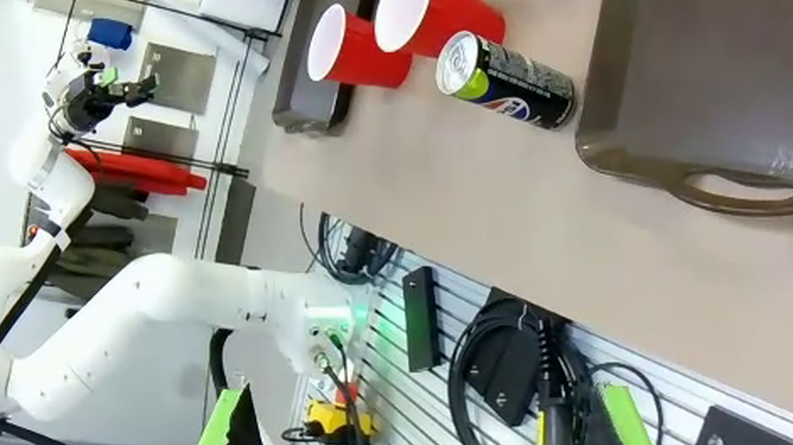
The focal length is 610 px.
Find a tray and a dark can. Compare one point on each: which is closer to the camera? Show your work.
Tray: pixel (766, 53), depth ≈ 35.3 cm
Dark can: pixel (481, 71), depth ≈ 45.0 cm
Depths: 35.3 < 45.0
Closer to the camera: tray
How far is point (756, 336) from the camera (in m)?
0.34
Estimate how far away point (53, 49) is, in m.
3.89
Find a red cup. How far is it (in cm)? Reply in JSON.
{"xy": [426, 7], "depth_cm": 54.1}
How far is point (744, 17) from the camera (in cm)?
36.8
